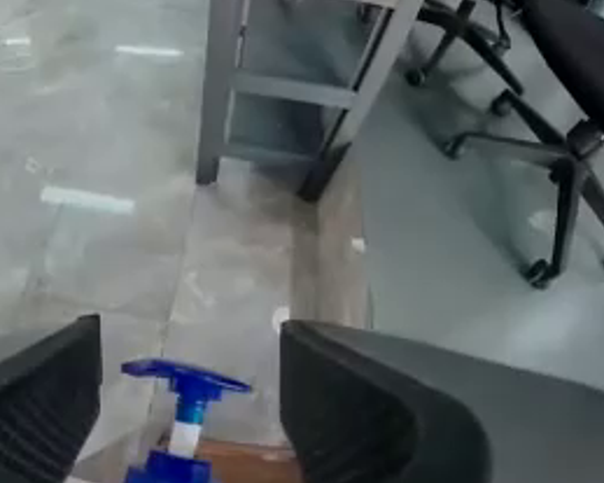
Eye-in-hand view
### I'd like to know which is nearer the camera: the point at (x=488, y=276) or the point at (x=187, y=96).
the point at (x=488, y=276)

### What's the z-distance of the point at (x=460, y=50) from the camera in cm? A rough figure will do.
approximately 140 cm

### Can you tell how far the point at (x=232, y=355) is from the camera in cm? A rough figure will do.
approximately 93 cm

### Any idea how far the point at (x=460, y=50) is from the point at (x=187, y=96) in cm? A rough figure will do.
approximately 119 cm

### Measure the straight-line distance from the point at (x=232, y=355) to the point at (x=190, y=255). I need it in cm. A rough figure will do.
approximately 30 cm

